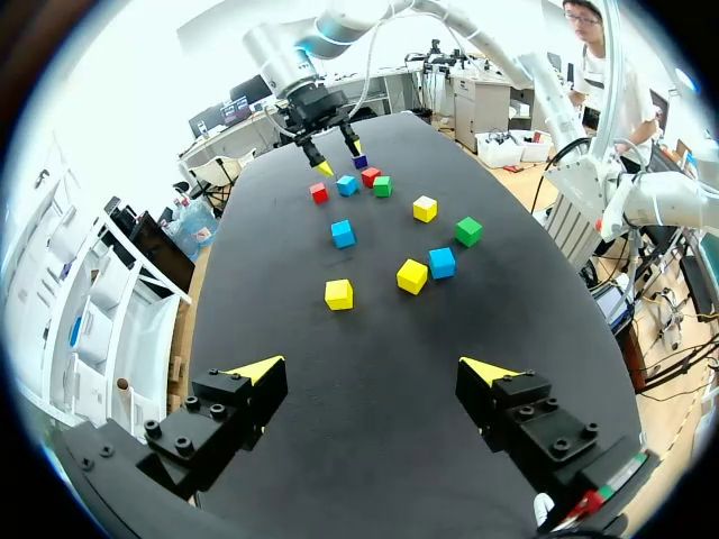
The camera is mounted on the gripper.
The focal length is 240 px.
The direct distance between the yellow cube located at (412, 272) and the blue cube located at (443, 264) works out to four centimetres.
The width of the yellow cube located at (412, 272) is four centimetres.
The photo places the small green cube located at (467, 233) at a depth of thirty-three centimetres.
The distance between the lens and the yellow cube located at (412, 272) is thirty-one centimetres.
